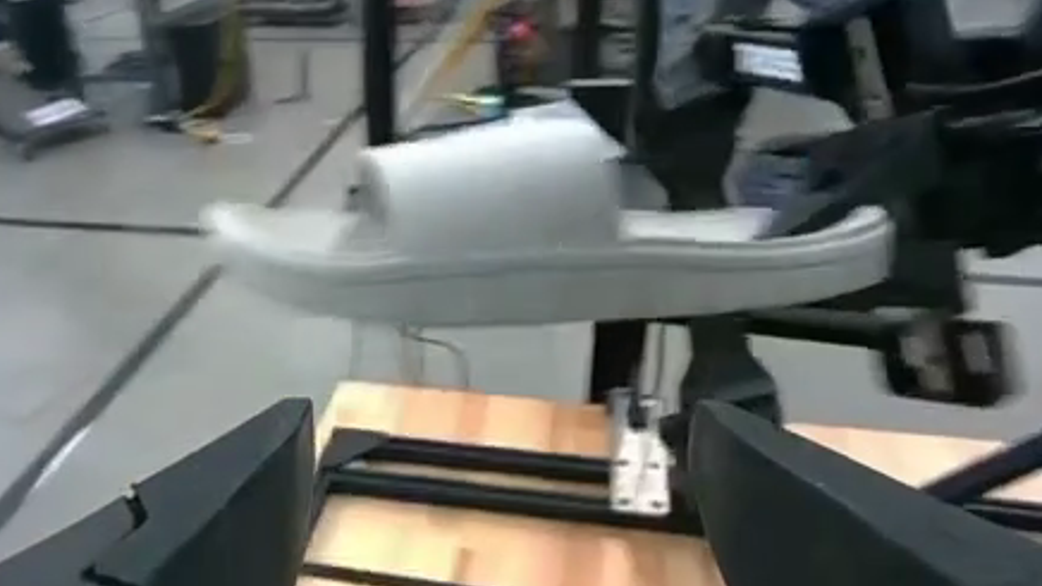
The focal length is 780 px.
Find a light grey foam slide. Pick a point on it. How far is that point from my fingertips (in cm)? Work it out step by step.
Where the fingertips would meet: pixel (506, 431), depth ≈ 11.0 cm
Light grey foam slide: pixel (488, 237), depth ≈ 23.9 cm
Forward = object depth − fingertip depth = 23.9 − 11.0 = 12.9 cm
Right of the fingertips ≈ 0.7 cm
Down from the fingertips ≈ -3.7 cm
Straight-line distance = √(forward² + right² + down²) = √(12.9² + 0.7² + (-3.7)²) = 13.4 cm
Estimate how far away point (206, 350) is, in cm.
268.1
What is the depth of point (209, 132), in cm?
467.4
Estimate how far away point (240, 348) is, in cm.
269.0
